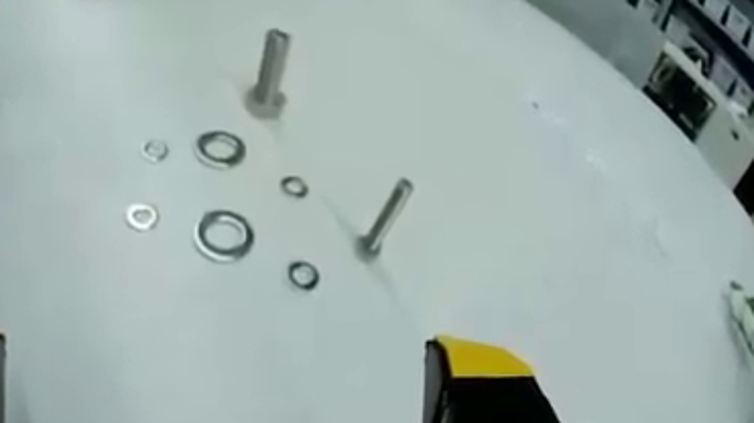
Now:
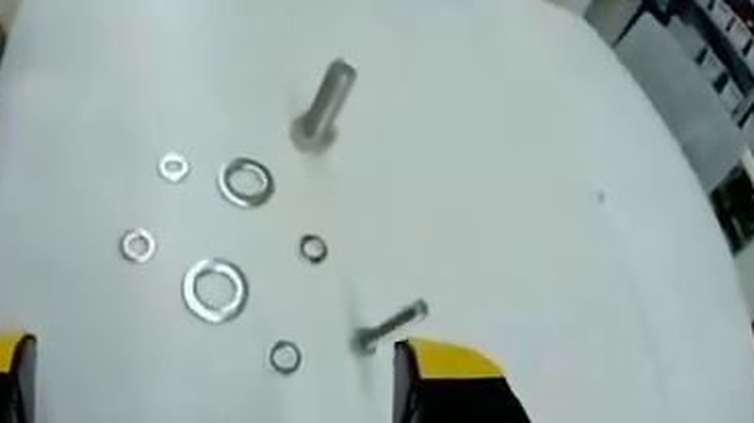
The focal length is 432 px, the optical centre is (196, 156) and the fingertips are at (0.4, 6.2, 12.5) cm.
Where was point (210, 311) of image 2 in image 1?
[223, 253]
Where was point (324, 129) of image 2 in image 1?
[273, 94]
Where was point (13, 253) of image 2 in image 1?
[29, 244]
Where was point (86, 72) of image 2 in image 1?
[51, 95]
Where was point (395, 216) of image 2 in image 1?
[357, 149]
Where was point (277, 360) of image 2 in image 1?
[296, 278]
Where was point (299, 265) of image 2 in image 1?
[287, 201]
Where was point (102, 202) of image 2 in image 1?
[99, 189]
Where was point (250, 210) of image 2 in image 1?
[230, 169]
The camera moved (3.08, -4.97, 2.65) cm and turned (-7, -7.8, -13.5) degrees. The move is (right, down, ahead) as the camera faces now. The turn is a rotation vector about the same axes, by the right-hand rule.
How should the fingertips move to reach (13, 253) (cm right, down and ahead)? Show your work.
In image 1: (29, 244)
Lens distortion: large, but it has little effect on this depth
Corrected for the turn = (29, 244) rotated by (7, 7.8, 13.5) degrees = (86, 156)
Parallax in y = 156 − 253 = -97 px
Pixels from centre = 156 − 156 = 0 px
Depth = (focal length × move down − pixels from centre × move ahead) ÷ parallax = (432 × (-4.97) − 0 × 2.65) ÷ (-97) = (-2147.04 − 0) ÷ (-97) = -2147.04 ÷ (-97) = 22.1 cm
Right of the camera ≈ -10.2 cm
Down from the camera ≈ 5.4 cm
From the fingertips = (right, down, depth) − fingertips = (-10.2, 5.4, 22.1) − (0.4, 6.2, 12.5) = (-10.6, -0.8, 9.6) cm
Is that point where the fingertips would close? no
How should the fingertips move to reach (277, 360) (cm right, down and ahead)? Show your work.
In image 1: (296, 278)
Lens distortion: too large to triangulate
Depth ≈ 20.2 cm
Right of the camera ≈ 4.2 cm
Down from the camera ≈ 10.5 cm
From the fingertips = (right, down, depth) − fingertips = (4.2, 10.5, 20.2) − (0.4, 6.2, 12.5) = (3.8, 4.3, 7.7) cm
Is that point where the fingertips would close? no
